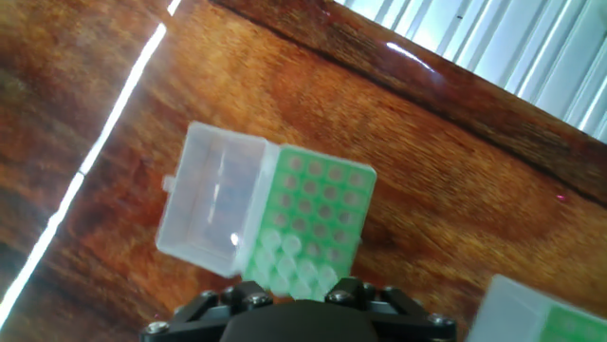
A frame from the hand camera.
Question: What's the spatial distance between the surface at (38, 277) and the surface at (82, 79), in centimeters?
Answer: 23.7 centimeters.

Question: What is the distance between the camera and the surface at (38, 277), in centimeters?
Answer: 50.4 centimeters.

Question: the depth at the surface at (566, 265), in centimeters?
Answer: 49.1 centimeters.

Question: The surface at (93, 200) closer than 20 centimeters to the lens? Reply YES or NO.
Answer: NO.

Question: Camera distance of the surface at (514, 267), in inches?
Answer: 19.4 inches.

